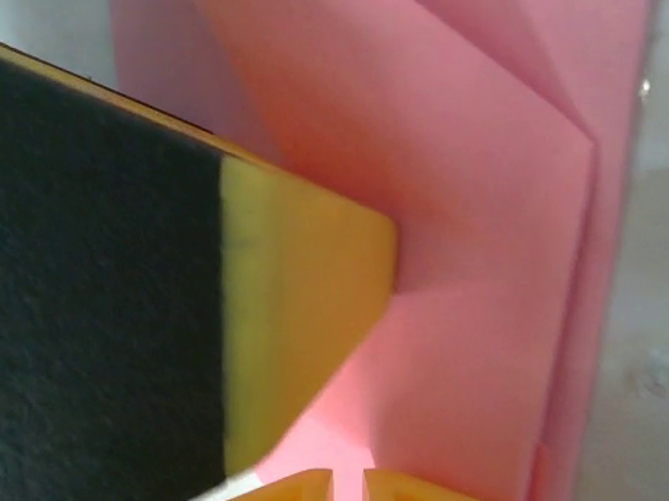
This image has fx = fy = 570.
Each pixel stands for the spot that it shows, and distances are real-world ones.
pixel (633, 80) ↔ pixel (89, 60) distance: 4.1 inches.
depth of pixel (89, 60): 4.7 inches.
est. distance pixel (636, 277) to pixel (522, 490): 1.5 inches.
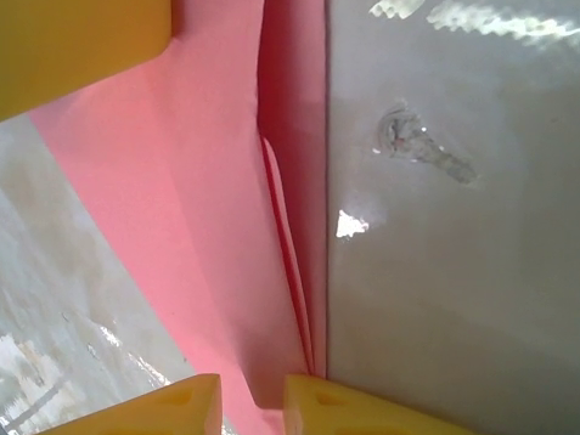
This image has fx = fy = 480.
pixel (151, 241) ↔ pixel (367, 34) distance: 2.7 inches.
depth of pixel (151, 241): 4.2 inches.
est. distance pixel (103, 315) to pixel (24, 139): 2.2 inches.
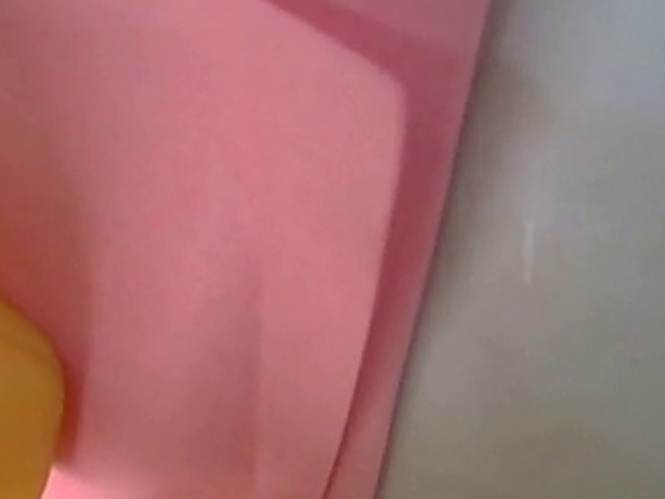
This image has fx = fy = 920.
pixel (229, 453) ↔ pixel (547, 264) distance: 1.3 inches.
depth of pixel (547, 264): 2.6 inches.
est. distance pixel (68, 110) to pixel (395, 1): 1.2 inches.
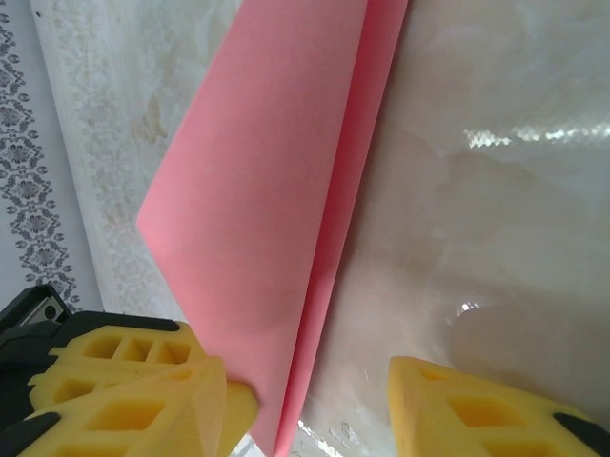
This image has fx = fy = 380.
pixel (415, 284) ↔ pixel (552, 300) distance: 1.3 inches.
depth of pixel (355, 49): 3.5 inches.
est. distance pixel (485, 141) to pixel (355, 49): 1.4 inches.
